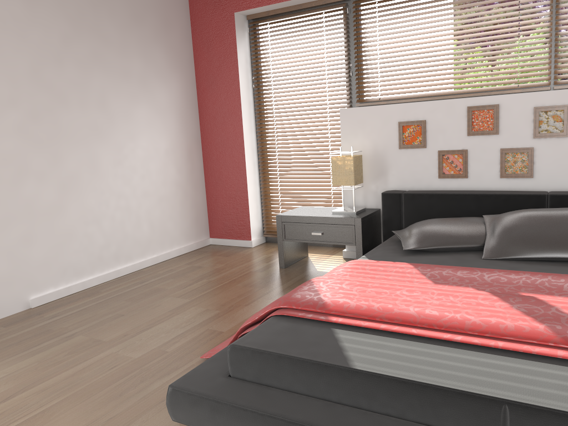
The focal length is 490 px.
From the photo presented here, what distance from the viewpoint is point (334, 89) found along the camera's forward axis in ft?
13.6

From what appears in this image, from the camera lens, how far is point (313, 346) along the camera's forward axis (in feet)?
5.61

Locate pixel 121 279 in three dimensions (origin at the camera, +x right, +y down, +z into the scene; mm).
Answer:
(-1267, 516, 3829)

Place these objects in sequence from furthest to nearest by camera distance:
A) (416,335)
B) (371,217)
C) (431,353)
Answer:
1. (371,217)
2. (416,335)
3. (431,353)

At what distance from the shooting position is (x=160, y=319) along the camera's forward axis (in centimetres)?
291

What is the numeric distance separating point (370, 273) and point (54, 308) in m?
2.14

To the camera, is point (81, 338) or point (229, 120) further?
point (229, 120)

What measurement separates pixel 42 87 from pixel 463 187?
117 inches

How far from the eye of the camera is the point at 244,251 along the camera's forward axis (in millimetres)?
4476

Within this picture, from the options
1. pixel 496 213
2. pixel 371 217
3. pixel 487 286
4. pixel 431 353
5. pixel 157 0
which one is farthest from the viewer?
pixel 157 0

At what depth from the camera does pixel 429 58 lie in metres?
3.77

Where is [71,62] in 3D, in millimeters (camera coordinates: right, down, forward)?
(-1506, -1069, 3493)

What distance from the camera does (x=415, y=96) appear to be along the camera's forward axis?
3.80 meters

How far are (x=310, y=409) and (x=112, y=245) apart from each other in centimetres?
273

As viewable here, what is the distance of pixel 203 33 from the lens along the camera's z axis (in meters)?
4.49

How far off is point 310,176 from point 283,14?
1.43m

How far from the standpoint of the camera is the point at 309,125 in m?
4.31

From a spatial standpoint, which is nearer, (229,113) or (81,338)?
(81,338)

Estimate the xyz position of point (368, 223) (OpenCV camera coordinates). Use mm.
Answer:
(612, 74, 3558)

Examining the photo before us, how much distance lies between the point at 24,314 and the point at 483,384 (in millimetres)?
2855

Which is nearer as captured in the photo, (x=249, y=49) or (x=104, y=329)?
(x=104, y=329)

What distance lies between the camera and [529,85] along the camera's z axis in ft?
11.2

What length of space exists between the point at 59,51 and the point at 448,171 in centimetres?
285
